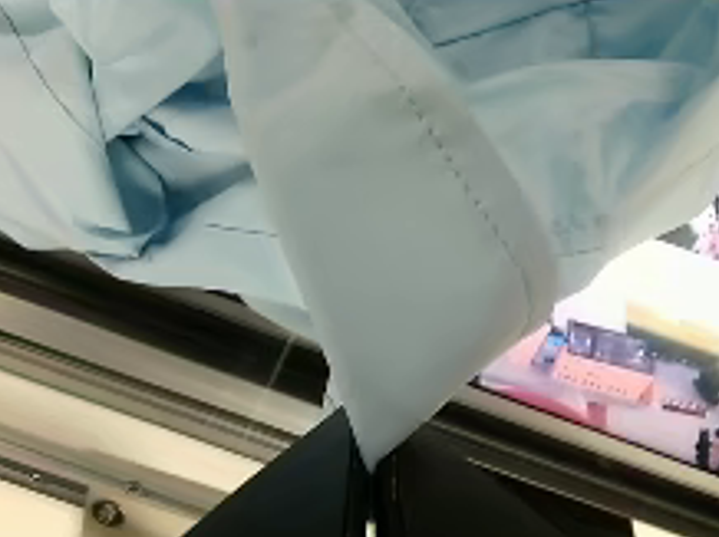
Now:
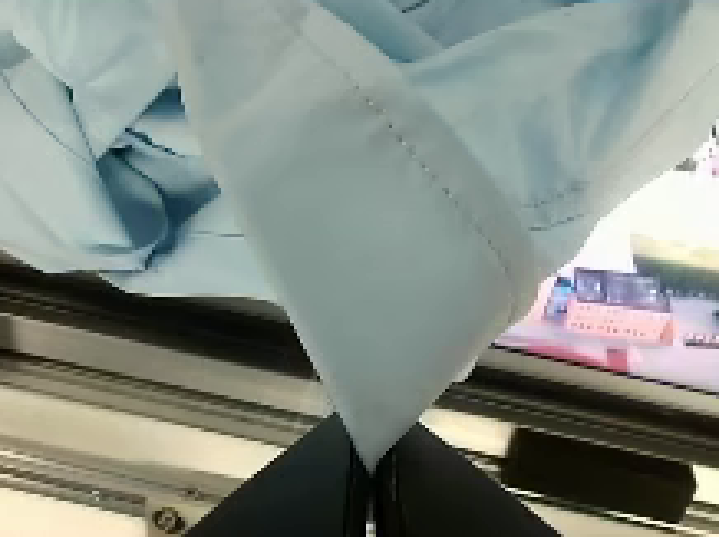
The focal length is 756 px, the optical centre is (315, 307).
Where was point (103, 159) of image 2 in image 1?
[113, 143]
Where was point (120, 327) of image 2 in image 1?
[91, 312]
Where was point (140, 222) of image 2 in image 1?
[140, 210]
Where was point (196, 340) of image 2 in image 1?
[166, 336]
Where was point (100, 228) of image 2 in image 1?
[101, 211]
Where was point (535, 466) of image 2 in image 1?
hidden
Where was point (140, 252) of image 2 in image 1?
[137, 239]
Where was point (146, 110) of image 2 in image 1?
[166, 100]
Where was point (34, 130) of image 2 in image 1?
[47, 102]
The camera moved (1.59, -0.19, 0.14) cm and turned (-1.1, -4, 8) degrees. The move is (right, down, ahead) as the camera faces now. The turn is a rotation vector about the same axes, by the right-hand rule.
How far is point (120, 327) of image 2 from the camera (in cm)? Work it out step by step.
Match in image 1: (91, 312)
Lens distortion: small
Without the rotation = (91, 312) rotated by (1.1, 4, -8) degrees = (149, 324)
Parallax in x = 149 − 120 = 29 px
Pixels from centre = 149 − 315 = -166 px
Depth = (focal length × move right − pixels from centre × move ahead) ÷ parallax = (756 × 1.59 − (-166) × 0.14) ÷ 29 = (1202.04 − (-23.24)) ÷ 29 = 1225.28 ÷ 29 = 42.3 cm
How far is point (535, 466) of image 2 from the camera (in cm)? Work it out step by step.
Match in image 1: hidden, so can't triangulate
Estimated depth ≈ 42.9 cm
